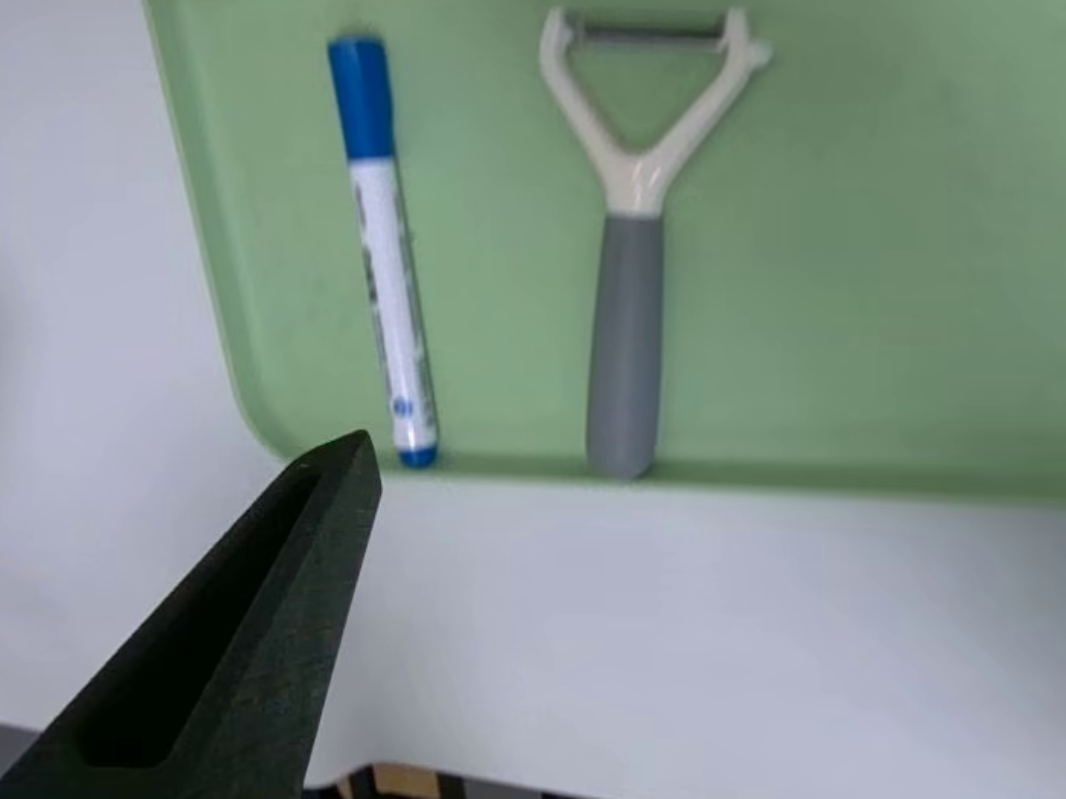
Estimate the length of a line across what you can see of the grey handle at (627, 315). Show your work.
True size ~ 8.2 cm
Edges: (619, 477), (633, 217)
Size in the image = sqrt((633 - 619)**2 + (477 - 217)**2) = 260 px
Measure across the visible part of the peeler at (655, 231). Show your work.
True size ~ 12.8 cm
Edges: (655, 26), (655, 450)
Size in the image = 450 - 26 = 424 px
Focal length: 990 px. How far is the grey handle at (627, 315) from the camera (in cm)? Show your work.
Depth = focal length * true size / size in the image = 990 * 8.2 / 260 = 31.2 cm
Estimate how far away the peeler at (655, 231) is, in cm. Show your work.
Depth = focal length * true size / size in the image = 990 * 12.8 / 424 = 29.9 cm
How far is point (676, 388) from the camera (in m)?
0.33
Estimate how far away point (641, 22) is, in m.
0.29
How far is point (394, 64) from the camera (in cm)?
32.9
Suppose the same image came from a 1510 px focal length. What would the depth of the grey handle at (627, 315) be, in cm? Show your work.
Depth = focal length * true size / size in the image = 1510 * 8.2 / 260 = 47.6 cm
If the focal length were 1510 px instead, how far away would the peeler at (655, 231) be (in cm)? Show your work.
Depth = focal length * true size / size in the image = 1510 * 12.8 / 424 = 45.6 cm
